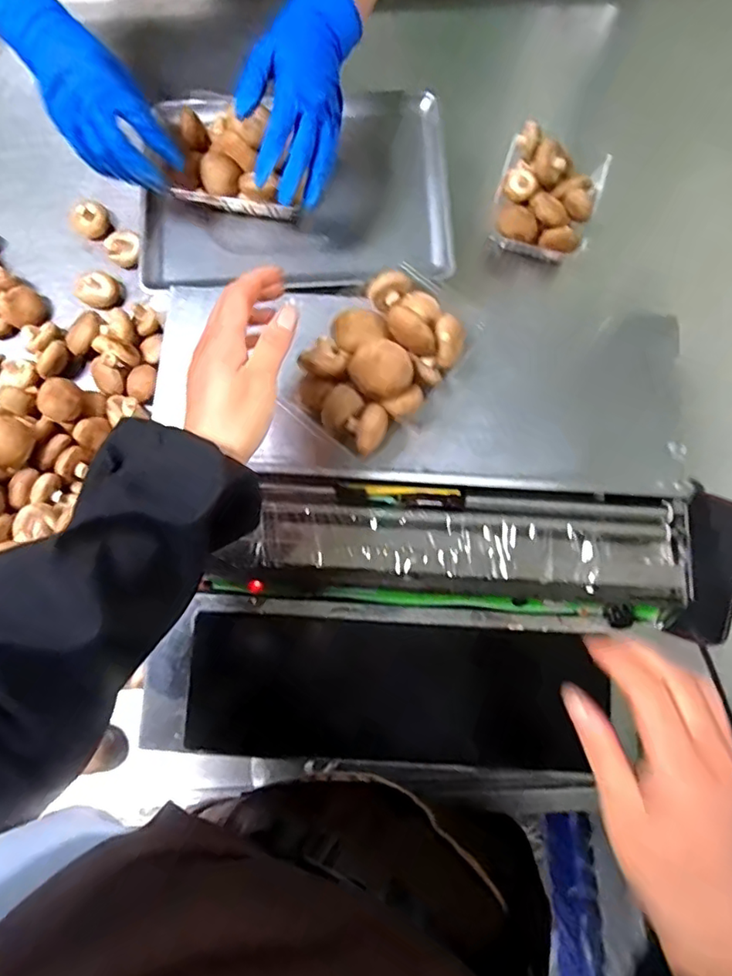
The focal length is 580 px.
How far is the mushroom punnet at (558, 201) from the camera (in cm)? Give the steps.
Edges: (542, 128), (500, 248)
Real size ≈ 16.1 cm
Apparent size = √((542 - 500)² + (248 - 128)²) = 127 px
Depth = focal length × real size / apparent size = 580 × 16.1 / 127 = 73.5 cm
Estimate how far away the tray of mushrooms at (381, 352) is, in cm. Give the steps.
Edges: (436, 296), (315, 423)
Real size ≈ 15.3 cm
Apparent size = √((436 - 315)² + (423 - 296)²) = 175 px
Depth = focal length × real size / apparent size = 580 × 15.3 / 175 = 50.7 cm
